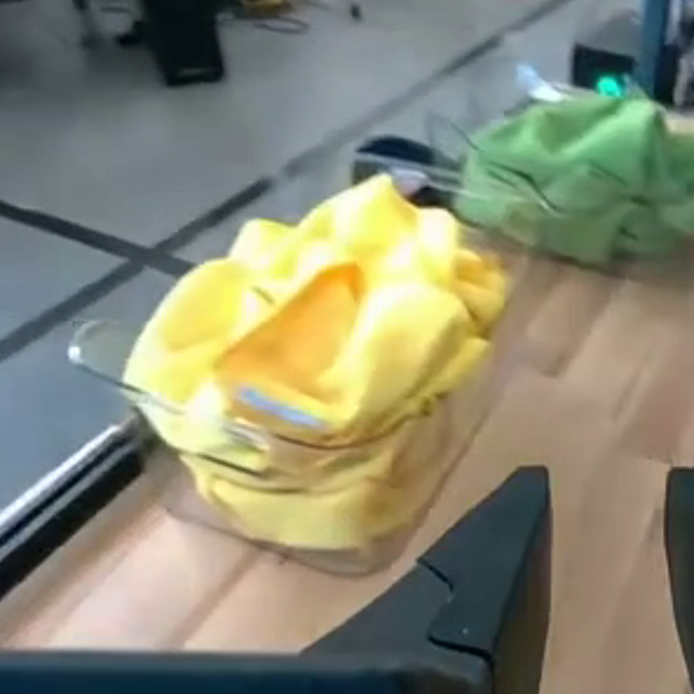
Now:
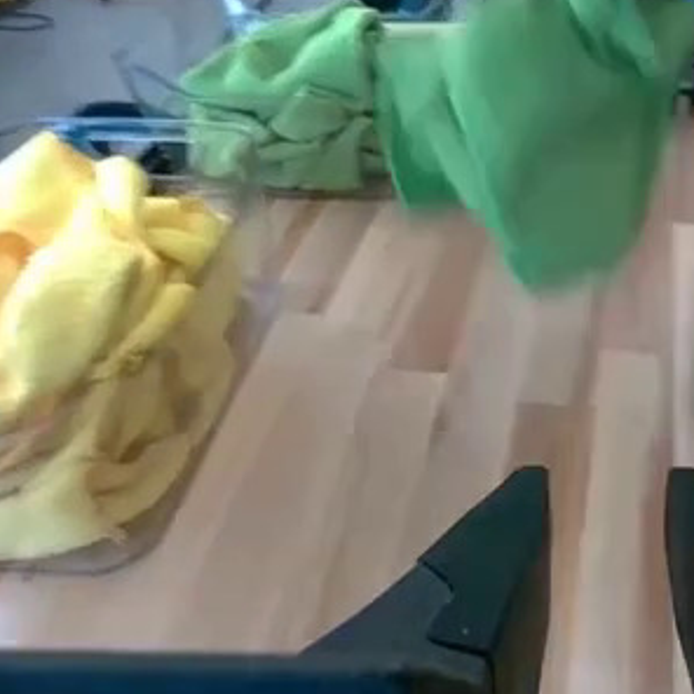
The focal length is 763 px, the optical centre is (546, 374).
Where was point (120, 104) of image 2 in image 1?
[413, 143]
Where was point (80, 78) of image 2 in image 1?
[325, 82]
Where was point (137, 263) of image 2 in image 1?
[456, 317]
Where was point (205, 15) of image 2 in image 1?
[500, 76]
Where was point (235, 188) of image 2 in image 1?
[493, 240]
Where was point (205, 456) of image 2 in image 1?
[442, 489]
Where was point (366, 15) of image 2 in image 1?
[653, 110]
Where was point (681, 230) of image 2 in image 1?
out of view
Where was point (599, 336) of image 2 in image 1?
out of view
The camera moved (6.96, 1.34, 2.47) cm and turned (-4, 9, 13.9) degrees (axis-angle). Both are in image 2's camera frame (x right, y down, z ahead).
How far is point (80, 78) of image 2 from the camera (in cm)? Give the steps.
Match in image 1: (325, 82)
Lens distortion: small
Corrected for the turn = (325, 82) rotated by (4, -9, -13.9) degrees = (101, 81)
Parallax in x = 101 − 80 = 21 px
Pixels from centre = 101 − 546 = -445 px
Depth = (focal length × move right − pixels from centre × move ahead) / parallax = (763 × 6.96 − (-445) × 2.47) / 21 = (5310.48 − (-1099.15)) / 21 = 6409.63 / 21 = 305.2 cm
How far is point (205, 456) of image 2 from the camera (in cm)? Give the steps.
Match in image 1: (442, 489)
Lens distortion: small
Corrected for the turn = (442, 489) rotated by (4, -9, -13.9) degrees = (344, 475)
Parallax in x = 344 − 205 = 139 px
Pixels from centre = 344 − 546 = -202 px
Depth = (focal length × move right − pixels from centre × move ahead) / parallax = (763 × 6.96 − (-202) × 2.47) / 139 = (5310.48 − (-498.94)) / 139 = 5809.42 / 139 = 41.8 cm
